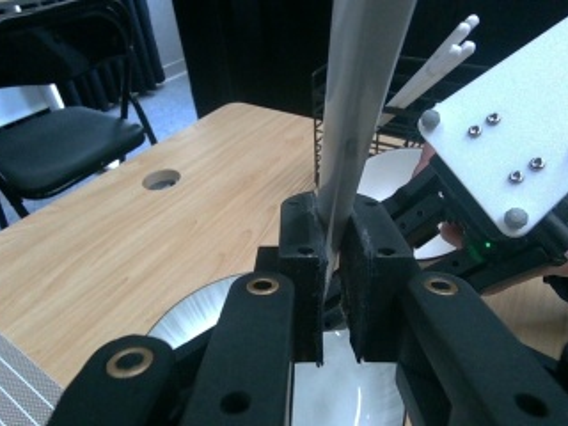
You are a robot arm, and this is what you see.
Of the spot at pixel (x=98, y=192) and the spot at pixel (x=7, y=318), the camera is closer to the spot at pixel (x=7, y=318).
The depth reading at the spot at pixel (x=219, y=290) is 309 millimeters.
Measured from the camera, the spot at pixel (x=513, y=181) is 122 millimeters away.
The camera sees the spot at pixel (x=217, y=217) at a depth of 442 millimeters.
